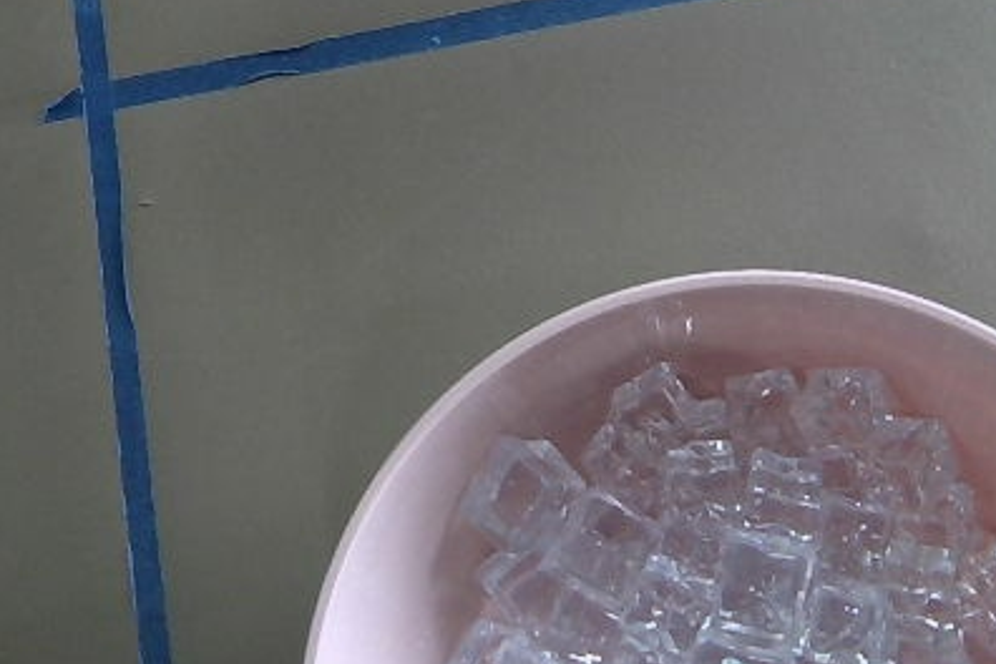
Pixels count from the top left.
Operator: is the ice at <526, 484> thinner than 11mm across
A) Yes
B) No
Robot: B
